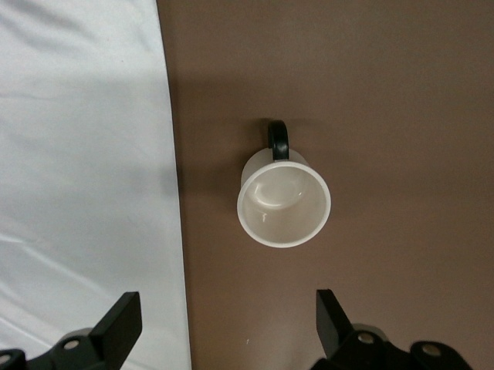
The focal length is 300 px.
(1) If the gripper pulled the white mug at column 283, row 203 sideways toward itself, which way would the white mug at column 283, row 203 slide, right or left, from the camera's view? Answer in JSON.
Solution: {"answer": "left"}
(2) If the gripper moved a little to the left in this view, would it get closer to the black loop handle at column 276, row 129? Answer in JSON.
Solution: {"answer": "no"}
